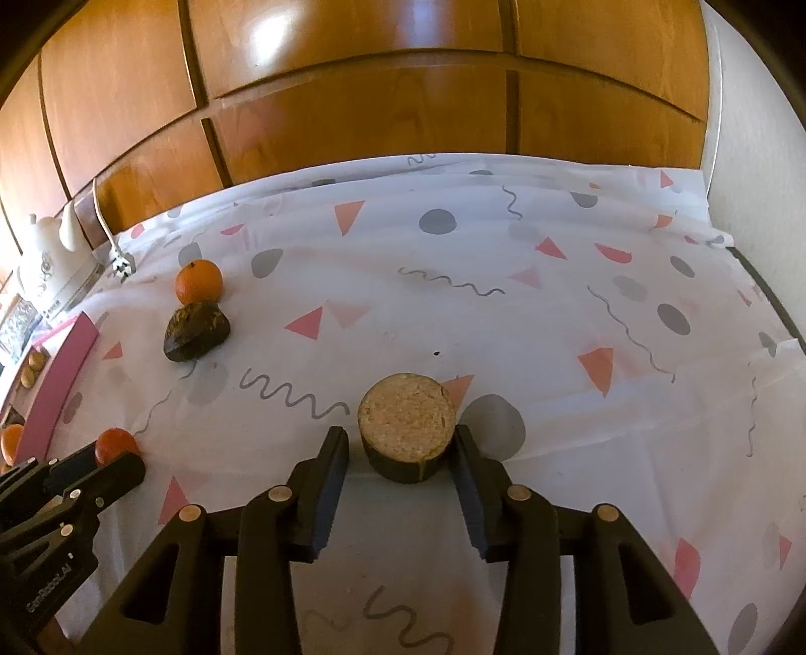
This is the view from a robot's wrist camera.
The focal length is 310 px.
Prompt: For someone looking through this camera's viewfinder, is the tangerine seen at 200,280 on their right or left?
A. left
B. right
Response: A

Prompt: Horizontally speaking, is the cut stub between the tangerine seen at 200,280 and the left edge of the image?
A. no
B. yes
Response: A

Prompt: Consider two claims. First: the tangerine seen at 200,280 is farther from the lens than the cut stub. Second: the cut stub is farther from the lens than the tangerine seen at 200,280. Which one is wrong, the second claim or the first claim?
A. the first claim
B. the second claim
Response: B

